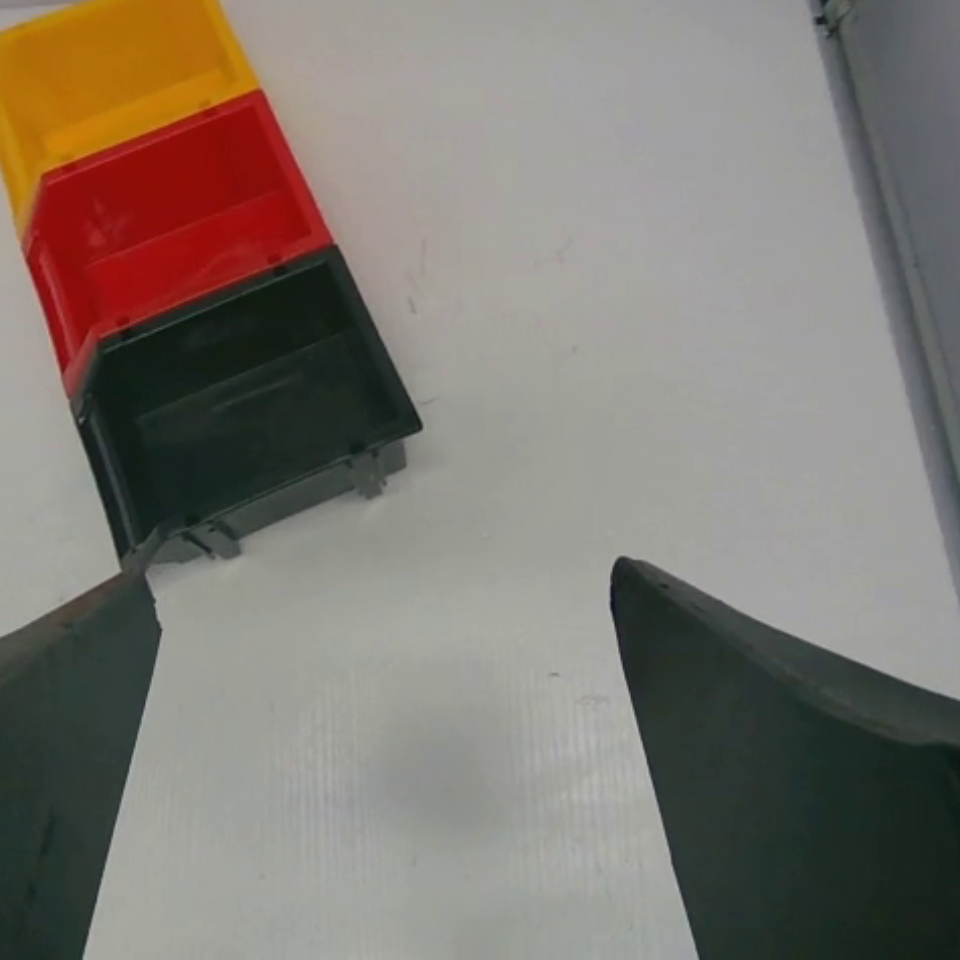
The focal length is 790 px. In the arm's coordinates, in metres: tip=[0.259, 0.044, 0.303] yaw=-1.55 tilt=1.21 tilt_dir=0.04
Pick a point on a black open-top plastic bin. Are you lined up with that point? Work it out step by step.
Black open-top plastic bin: pixel (251, 405)
Going straight down, the gripper lands at: (426, 693)
Gap right in the image ≈ -0.102 m
Gap up in the image ≈ 0.170 m
Image right, in the arm's axes = (cos(yaw), sin(yaw)) = (cos(-1.55), sin(-1.55)) = (0.021, -1.000)
Image up, in the arm's axes = (-sin(yaw), cos(yaw)) = (1.000, 0.021)
Move = gap right × image right + gap up × image up = -0.102 × (0.021, -1.000) + 0.170 × (1.000, 0.021) = (0.168, 0.106) m
New position = tip + move = (0.259, 0.044) + (0.168, 0.106) = (0.427, 0.150) m
Length of the move = √(0.168² + 0.106²) = 0.199 m
Lined up (within 0.02 m)? 0.199 ≥ 0.02, so no
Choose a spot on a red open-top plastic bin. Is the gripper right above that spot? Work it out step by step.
Red open-top plastic bin: pixel (193, 207)
Going straight down, the gripper lands at: (426, 693)
Gap right in the image ≈ -0.146 m
Gap up in the image ≈ 0.308 m
Image right, in the arm's axes = (cos(yaw), sin(yaw)) = (cos(-1.55), sin(-1.55)) = (0.021, -1.000)
Image up, in the arm's axes = (-sin(yaw), cos(yaw)) = (1.000, 0.021)
Move = gap right × image right + gap up × image up = -0.146 × (0.021, -1.000) + 0.308 × (1.000, 0.021) = (0.305, 0.152) m
New position = tip + move = (0.259, 0.044) + (0.305, 0.152) = (0.564, 0.196) m
Length of the move = √(0.305² + 0.152²) = 0.341 m
Lined up (within 0.02 m)? 0.341 ≥ 0.02, so no
